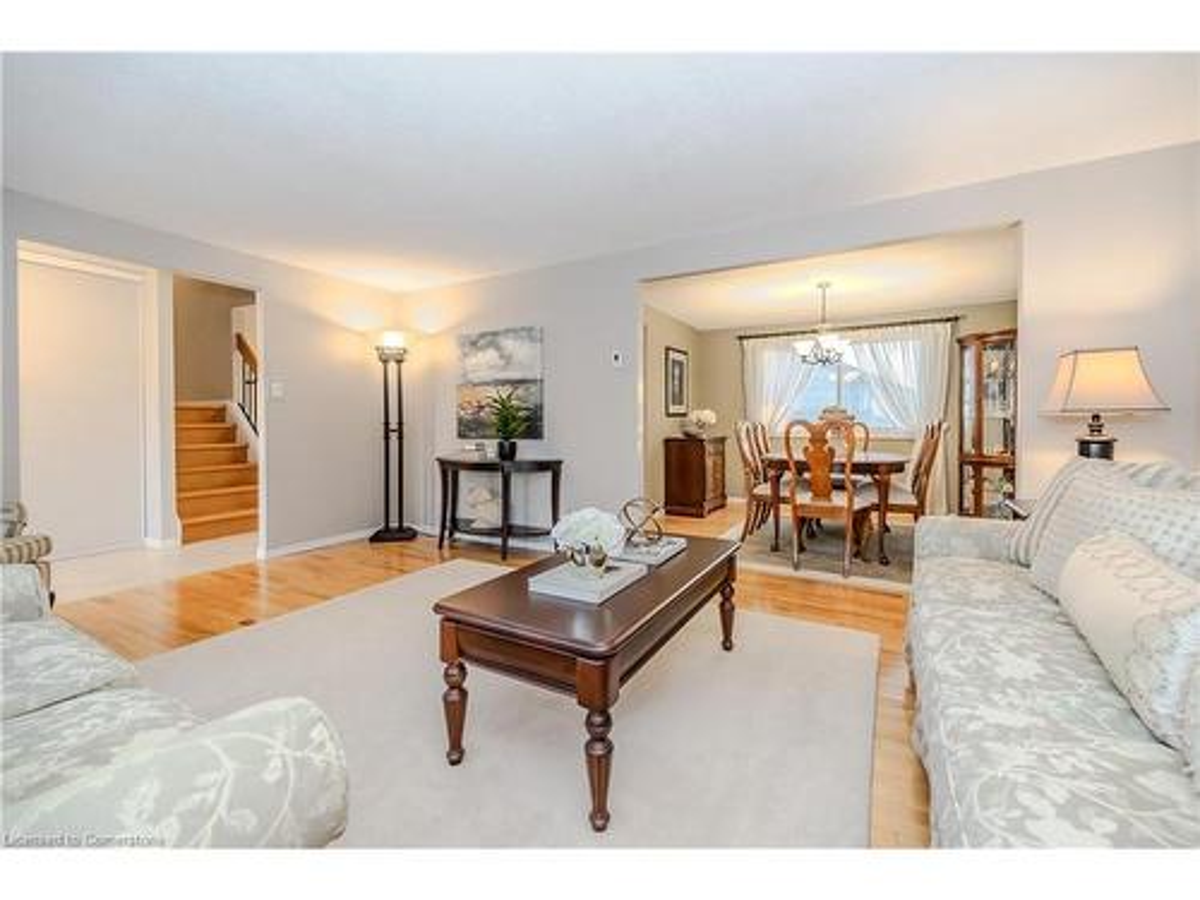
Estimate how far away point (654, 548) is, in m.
2.010
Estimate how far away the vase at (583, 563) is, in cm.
165.7
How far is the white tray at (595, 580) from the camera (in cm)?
165.0
